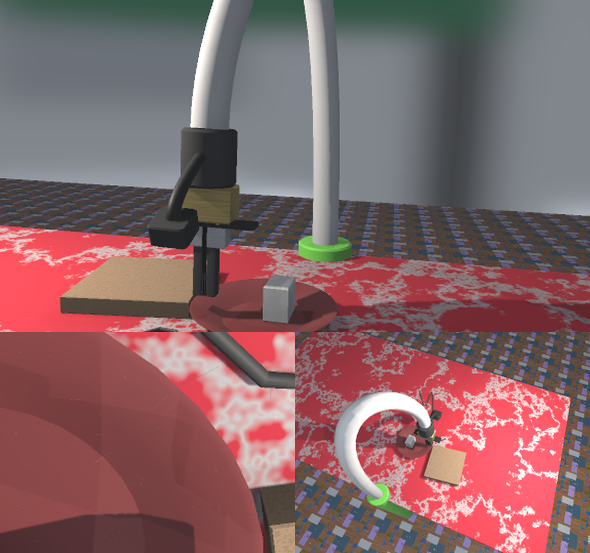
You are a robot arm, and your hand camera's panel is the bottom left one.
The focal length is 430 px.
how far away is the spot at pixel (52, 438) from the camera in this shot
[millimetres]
135
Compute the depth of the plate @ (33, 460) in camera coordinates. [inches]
5.5
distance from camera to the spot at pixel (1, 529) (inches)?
6.0
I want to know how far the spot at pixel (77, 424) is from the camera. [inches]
5.1
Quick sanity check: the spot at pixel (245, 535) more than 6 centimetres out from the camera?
Yes
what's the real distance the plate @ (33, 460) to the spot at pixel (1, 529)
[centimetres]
2.9
